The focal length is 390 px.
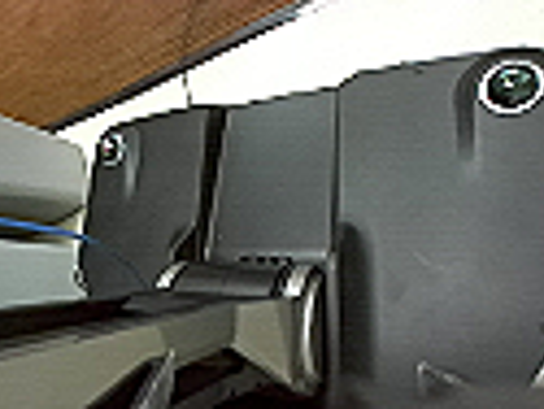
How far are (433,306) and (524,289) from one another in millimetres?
79

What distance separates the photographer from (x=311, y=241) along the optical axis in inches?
18.89

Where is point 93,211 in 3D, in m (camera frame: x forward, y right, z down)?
(0.606, -0.284, 0.010)

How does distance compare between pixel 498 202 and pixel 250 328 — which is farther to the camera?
pixel 498 202

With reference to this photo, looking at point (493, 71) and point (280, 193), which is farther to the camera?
point (280, 193)

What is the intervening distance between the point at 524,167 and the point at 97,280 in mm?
557

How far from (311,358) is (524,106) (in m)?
0.317

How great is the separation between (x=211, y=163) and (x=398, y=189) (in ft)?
0.873

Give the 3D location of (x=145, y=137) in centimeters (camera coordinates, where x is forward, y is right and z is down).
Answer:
(60.6, -19.9, -10.6)

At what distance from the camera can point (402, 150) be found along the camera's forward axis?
17.38 inches

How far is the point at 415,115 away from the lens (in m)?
0.444

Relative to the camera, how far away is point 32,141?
2.638 ft

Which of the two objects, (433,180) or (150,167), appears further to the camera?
(150,167)

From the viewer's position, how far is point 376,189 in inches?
17.35

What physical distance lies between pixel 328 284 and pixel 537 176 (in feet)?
0.728

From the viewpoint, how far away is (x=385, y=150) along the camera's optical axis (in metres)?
0.447

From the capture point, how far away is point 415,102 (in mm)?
447

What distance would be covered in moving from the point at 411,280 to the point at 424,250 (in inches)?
1.34

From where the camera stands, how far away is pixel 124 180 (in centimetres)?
60.3

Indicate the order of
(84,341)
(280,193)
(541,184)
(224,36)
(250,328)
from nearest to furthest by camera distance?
(84,341) → (250,328) → (541,184) → (280,193) → (224,36)

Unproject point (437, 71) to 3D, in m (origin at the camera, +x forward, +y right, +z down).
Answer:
(0.444, 0.179, -0.145)

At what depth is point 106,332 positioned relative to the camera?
18.1 cm

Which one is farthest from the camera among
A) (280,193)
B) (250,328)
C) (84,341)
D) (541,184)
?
(280,193)
